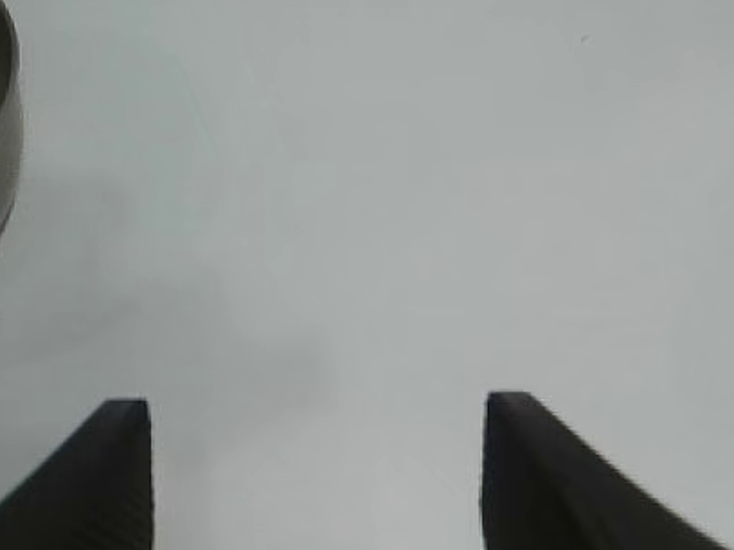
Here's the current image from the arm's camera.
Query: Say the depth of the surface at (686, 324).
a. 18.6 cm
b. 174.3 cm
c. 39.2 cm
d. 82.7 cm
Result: c
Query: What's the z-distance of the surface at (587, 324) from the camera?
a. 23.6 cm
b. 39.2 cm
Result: b
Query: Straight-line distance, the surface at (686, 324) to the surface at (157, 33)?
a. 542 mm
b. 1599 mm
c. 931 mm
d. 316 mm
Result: d
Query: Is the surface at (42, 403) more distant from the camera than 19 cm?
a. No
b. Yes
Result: b
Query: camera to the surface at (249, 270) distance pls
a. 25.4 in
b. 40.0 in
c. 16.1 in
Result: c
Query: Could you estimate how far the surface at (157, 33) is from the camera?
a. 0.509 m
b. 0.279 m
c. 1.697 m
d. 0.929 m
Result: a
